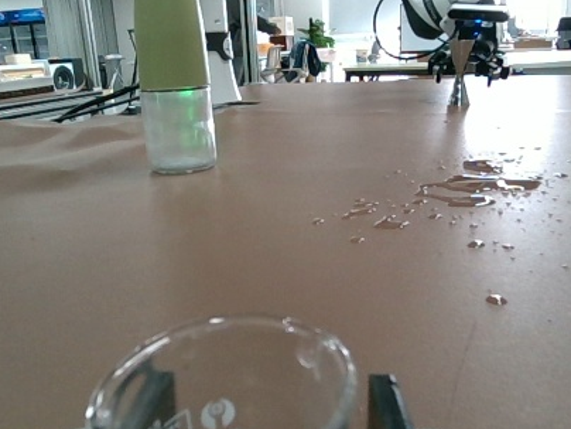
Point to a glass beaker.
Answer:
[224, 424]

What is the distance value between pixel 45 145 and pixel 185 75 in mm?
303

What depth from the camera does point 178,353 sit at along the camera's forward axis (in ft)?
0.446

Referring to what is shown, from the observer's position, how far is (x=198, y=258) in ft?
1.084

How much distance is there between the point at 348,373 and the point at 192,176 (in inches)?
16.92

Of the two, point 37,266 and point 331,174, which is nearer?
point 37,266

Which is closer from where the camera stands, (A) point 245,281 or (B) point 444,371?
(B) point 444,371

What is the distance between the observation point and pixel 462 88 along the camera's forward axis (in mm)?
992

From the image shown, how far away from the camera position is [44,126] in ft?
2.712

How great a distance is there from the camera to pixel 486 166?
20.28 inches

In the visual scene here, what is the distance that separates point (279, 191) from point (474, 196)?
0.160 metres

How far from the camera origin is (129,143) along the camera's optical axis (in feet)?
2.405

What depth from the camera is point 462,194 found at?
429 mm

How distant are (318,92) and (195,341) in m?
1.270

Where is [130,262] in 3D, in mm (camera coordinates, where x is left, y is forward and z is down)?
(92, 332, 29)

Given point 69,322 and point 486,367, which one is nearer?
point 486,367

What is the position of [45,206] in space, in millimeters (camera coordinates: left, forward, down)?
(200, 464, -7)

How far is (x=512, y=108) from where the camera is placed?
0.911 metres
